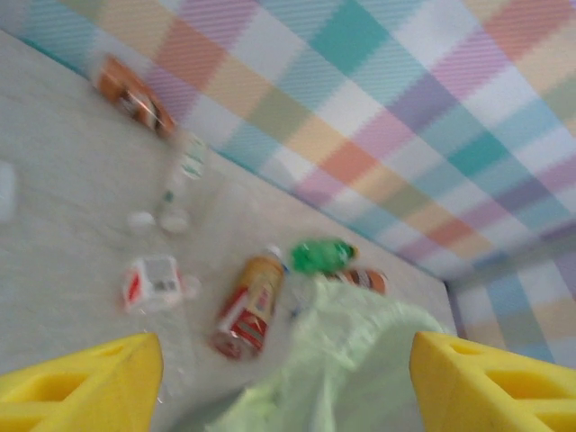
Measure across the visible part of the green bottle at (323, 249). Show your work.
Actual size ≈ 6.1 cm
Endpoints: (323, 238), (325, 271)
Size in pixels = √((325 − 323)² + (271 − 238)²) = 33 px
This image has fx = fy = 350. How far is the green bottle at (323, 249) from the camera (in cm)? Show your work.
Distance = focal length × actual size ÷ size in pixels = 350 × 6.1 ÷ 33 = 64.7 cm
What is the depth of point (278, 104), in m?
0.61
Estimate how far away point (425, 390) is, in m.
0.09
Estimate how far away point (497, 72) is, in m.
0.55
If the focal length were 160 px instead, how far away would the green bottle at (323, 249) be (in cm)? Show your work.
Distance = focal length × actual size ÷ size in pixels = 160 × 6.1 ÷ 33 = 29.6 cm
